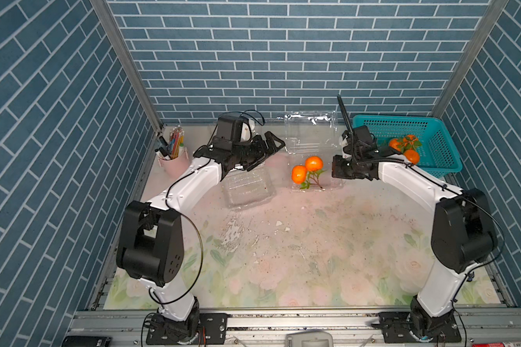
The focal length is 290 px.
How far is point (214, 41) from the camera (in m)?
0.975
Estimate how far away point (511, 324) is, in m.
0.771
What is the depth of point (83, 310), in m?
0.813
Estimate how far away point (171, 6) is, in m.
0.884
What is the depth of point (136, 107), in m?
1.117
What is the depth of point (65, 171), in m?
0.734
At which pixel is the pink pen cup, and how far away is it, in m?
(171, 167), 1.009 m
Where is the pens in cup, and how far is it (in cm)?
(169, 149), 100.1 cm
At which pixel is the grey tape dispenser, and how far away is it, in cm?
(302, 345), 70.5 cm
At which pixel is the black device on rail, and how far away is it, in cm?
(100, 342), 70.4 cm
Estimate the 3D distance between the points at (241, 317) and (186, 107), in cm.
81.9
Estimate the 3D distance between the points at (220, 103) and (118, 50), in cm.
39.4
